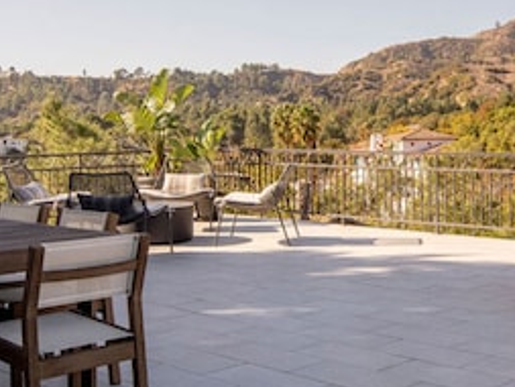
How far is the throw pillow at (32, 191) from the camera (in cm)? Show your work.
Endpoints: (12, 195), (47, 190)
Real size ≈ 34.0 cm
Size in the image = √((47 - 12)² + (195 - 190)²) = 35 px
Focal length ≈ 800 px
Depth = focal length × real size / size in the image = 800 × 34.0 / 35 = 777.1 cm
